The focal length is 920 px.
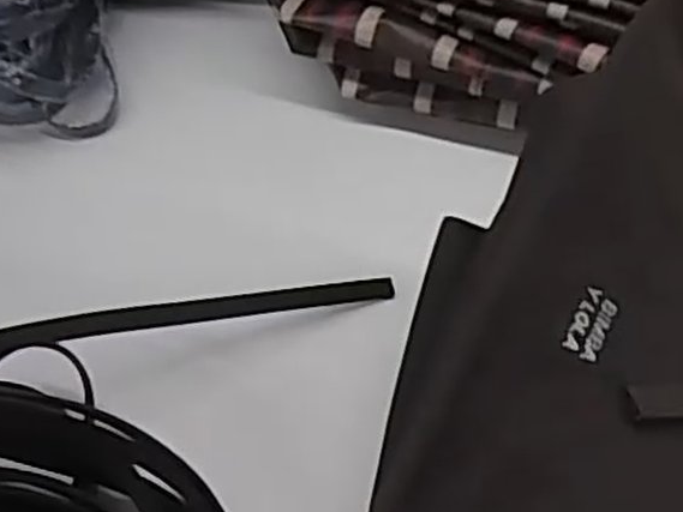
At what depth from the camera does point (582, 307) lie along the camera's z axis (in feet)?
1.227

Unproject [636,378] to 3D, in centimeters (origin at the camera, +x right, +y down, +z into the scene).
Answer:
(11.8, 5.0, 37.2)

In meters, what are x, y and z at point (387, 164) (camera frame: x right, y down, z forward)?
(0.038, -0.077, 0.800)

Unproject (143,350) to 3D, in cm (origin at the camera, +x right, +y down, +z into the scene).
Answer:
(-14.3, 6.9, 65.6)

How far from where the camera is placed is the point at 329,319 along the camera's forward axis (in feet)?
2.249

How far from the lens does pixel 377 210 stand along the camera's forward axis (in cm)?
76.0

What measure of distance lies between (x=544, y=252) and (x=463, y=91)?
43.1cm

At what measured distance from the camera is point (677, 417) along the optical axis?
37.1 cm

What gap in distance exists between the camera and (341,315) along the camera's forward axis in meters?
0.688

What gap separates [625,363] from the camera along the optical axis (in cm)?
37.2

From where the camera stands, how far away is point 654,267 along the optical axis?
0.397 metres

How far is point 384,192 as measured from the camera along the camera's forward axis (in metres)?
0.773

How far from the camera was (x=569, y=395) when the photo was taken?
0.355 metres

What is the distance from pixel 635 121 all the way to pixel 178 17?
723 millimetres

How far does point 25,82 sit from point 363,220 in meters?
0.328

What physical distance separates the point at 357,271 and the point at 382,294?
0.030m
